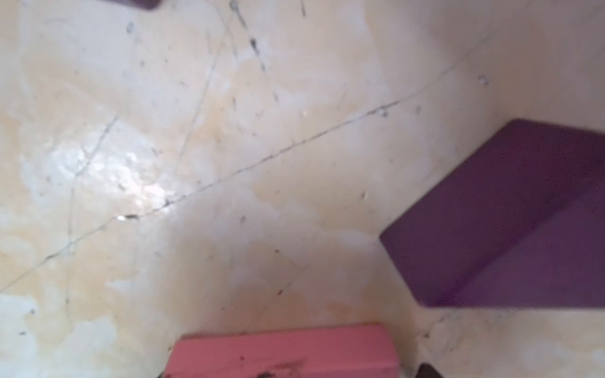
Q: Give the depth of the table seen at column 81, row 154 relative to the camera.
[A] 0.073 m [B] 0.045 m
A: [A]
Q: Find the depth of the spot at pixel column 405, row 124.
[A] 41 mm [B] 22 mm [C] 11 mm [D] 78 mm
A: [D]
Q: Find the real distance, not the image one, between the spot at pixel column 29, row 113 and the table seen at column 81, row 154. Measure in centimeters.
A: 1.3 cm
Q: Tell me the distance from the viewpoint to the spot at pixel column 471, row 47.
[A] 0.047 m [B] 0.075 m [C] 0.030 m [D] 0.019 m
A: [B]
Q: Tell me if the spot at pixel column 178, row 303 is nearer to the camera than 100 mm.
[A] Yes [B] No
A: [A]
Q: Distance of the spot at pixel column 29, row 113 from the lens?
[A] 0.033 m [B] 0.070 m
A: [B]
